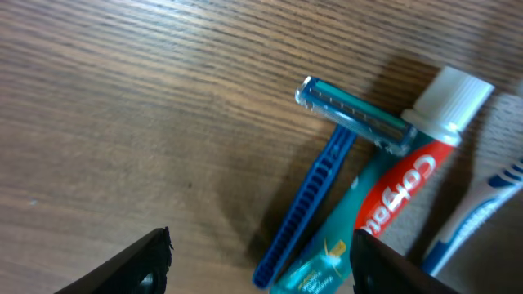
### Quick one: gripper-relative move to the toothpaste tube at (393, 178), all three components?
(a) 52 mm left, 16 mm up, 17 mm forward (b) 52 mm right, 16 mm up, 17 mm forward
b

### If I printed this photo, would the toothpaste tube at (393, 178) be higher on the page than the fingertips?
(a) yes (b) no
a

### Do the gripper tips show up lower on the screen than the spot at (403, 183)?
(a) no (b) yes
b

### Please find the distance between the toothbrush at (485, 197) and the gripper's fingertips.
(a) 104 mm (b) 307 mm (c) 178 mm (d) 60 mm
a

